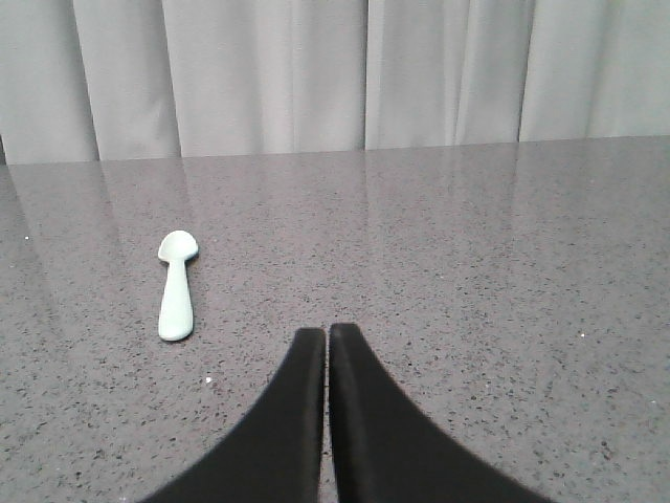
Q: dist point (112, 375) to point (201, 330)? (Unit: meters) A rough figure will do. Return JSON.
A: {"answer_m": 0.06}
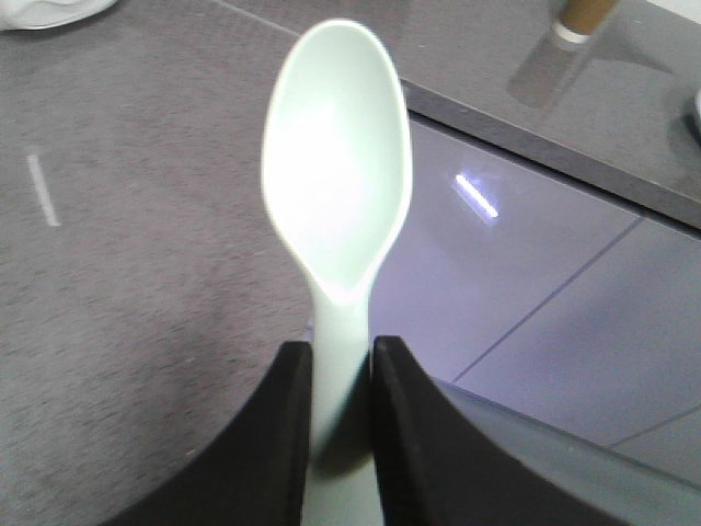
Q: dist point (588, 398) to point (83, 465)? (Unit: meters) A rough figure will do. Return JSON.
A: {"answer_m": 1.02}
